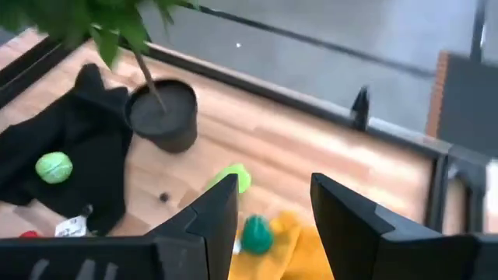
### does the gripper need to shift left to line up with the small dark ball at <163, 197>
yes

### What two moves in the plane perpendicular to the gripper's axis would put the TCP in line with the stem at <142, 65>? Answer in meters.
left by 0.162 m, up by 0.031 m

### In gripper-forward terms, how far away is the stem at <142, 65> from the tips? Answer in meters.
0.259 m

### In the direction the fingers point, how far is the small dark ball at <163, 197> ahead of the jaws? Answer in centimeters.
27.7 cm

